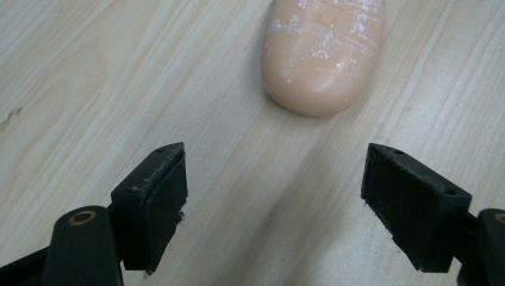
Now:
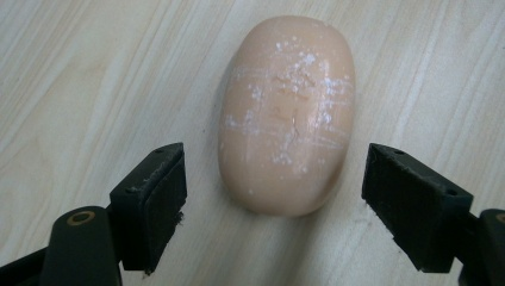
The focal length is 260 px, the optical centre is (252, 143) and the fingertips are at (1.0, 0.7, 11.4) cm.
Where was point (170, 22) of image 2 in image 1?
out of view
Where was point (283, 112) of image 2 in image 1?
[324, 18]
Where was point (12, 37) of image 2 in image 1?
out of view
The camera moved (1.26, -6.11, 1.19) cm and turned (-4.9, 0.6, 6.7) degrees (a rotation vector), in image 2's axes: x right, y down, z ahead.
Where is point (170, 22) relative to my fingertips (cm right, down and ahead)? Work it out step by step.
Same point in image 1: out of view, so can't triangulate
Estimated depth ≈ 14.3 cm
Right of the camera = (x − centre x) × depth / focal length = (170 − 252) × 14.3 / 260 = -4.5 cm
Down from the camera = (y − centre y) × depth / focal length = (22 − 143) × 14.3 / 260 = -6.7 cm
Offset = (right, down, depth) − fingertips = (-4.5, -6.7, 14.3) − (1.0, 0.7, 11.4) = (-5.5, -7.4, 2.9) cm
Between the fingers? no
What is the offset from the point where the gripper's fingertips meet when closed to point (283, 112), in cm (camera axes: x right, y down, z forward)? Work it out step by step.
Same point in image 1: (324, 18)
Lens distortion: small
Without the rotation = (324, 18) rotated by (4.9, -0.6, -6.7) degrees = (307, -18)
Shift in y = -18 − 112 = -130 px
Pixels from centre = -18 − 143 = -161 px
Depth = (focal length × move down − pixels from centre × move ahead) / shift = (260 × (-6.11) − (-161) × 1.19) / (-130) = (-1588.6 − (-191.59)) / (-130) = -1397.01 / (-130) = 10.7 cm
Right of the camera = (x − centre x) × depth / focal length = (283 − 252) × 10.7 / 260 = 1.3 cm
Down from the camera = (y − centre y) × depth / focal length = (112 − 143) × 10.7 / 260 = -1.3 cm
Offset = (right, down, depth) − fingertips = (1.3, -1.3, 10.7) − (1.0, 0.7, 11.4) = (0.3, -2.0, -0.7) cm
Between the fingers? no
